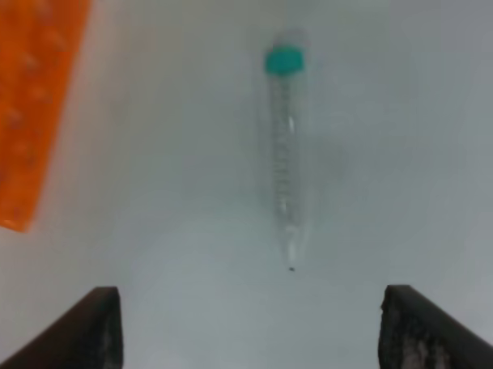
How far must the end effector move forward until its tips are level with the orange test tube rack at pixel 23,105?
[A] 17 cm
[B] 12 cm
A

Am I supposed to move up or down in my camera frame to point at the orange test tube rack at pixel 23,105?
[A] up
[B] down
A

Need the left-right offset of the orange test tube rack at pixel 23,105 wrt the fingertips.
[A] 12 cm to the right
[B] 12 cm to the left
B

